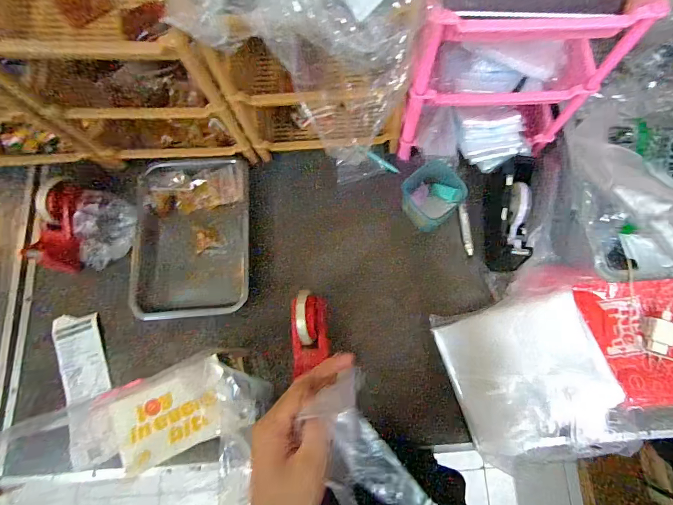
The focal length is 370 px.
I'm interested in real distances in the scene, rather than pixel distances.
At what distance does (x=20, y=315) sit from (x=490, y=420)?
89.2 centimetres

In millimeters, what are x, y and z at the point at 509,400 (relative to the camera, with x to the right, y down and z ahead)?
(302, 256, 604)

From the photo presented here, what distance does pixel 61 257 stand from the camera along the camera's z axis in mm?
784

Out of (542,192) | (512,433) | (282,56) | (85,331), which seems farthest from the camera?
(85,331)

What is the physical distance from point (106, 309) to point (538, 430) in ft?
2.683

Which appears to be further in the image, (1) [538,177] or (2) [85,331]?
(2) [85,331]

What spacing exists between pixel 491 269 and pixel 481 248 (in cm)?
4.6

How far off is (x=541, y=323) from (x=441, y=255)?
0.223m

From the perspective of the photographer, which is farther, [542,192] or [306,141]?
[306,141]

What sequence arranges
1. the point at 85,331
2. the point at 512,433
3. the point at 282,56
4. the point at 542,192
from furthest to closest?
the point at 85,331 → the point at 542,192 → the point at 512,433 → the point at 282,56

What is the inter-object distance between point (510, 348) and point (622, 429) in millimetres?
246

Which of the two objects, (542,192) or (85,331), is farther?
(85,331)

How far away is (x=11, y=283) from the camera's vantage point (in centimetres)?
75.6

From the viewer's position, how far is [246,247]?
28.34 inches

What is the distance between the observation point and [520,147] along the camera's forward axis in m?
0.655

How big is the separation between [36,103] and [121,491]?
0.615 m

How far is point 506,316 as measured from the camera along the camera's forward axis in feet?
2.034

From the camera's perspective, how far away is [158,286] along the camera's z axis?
2.390ft

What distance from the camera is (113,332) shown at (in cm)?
73.4

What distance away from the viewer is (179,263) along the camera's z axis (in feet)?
2.466

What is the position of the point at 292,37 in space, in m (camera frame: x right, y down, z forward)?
(-0.045, -0.231, 0.406)

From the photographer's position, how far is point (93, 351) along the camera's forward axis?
718 mm

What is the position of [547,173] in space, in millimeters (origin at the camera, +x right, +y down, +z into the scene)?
(394, -147, 649)
